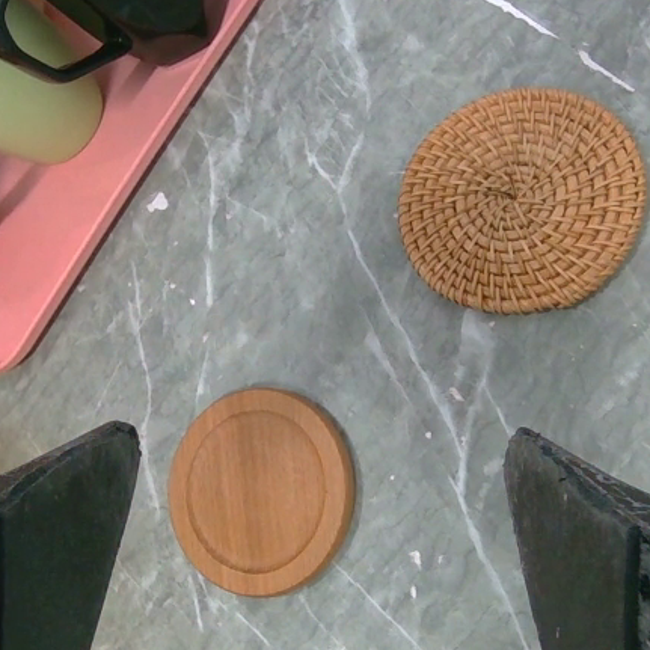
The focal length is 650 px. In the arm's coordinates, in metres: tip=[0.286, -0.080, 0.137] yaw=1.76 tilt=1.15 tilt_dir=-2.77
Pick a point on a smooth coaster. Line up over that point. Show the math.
Smooth coaster: at (263, 471)
Spot straight below the gripper: (448, 468)
Offset right in the picture ≈ -0.079 m
Offset up in the picture ≈ 0.000 m
Picture right, in the arm's axes = (cos(yaw), sin(yaw)) = (cos(1.76), sin(1.76)) = (-0.188, 0.982)
Picture up, in the arm's axes = (-sin(yaw), cos(yaw)) = (-0.982, -0.188)
Move = offset right × picture right + offset up × picture up = -0.079 × (-0.188, 0.982) + 0.000 × (-0.982, -0.188) = (0.015, -0.078) m
New position = tip + move = (0.286, -0.080) + (0.015, -0.078) = (0.301, -0.158) m
Length of the move = √(0.015² + (-0.078)²) = 0.079 m
Lined up to begin with (within 0.02 m)? 0.079 ≥ 0.02, so no
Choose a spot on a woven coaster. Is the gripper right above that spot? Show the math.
Woven coaster: at (525, 187)
Spot straight below the gripper: (448, 468)
Offset right in the picture ≈ 0.038 m
Offset up in the picture ≈ 0.112 m
Picture right, in the arm's axes = (cos(yaw), sin(yaw)) = (cos(1.76), sin(1.76)) = (-0.188, 0.982)
Picture up, in the arm's axes = (-sin(yaw), cos(yaw)) = (-0.982, -0.188)
Move = offset right × picture right + offset up × picture up = 0.038 × (-0.188, 0.982) + 0.112 × (-0.982, -0.188) = (-0.117, 0.016) m
New position = tip + move = (0.286, -0.080) + (-0.117, 0.016) = (0.169, -0.064) m
Length of the move = √((-0.117)² + 0.016²) = 0.118 m
Lined up (within 0.02 m)? 0.118 ≥ 0.02, so no
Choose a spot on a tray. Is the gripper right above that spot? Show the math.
Tray: at (55, 204)
Spot straight below the gripper: (448, 468)
Offset right in the picture ≈ -0.221 m
Offset up in the picture ≈ 0.151 m
Picture right, in the arm's axes = (cos(yaw), sin(yaw)) = (cos(1.76), sin(1.76)) = (-0.188, 0.982)
Picture up, in the arm's axes = (-sin(yaw), cos(yaw)) = (-0.982, -0.188)
Move = offset right × picture right + offset up × picture up = -0.221 × (-0.188, 0.982) + 0.151 × (-0.982, -0.188) = (-0.107, -0.245) m
New position = tip + move = (0.286, -0.080) + (-0.107, -0.245) = (0.179, -0.325) m
Length of the move = √((-0.107)² + (-0.245)²) = 0.267 m
Lined up (within 0.02 m)? 0.267 ≥ 0.02, so no
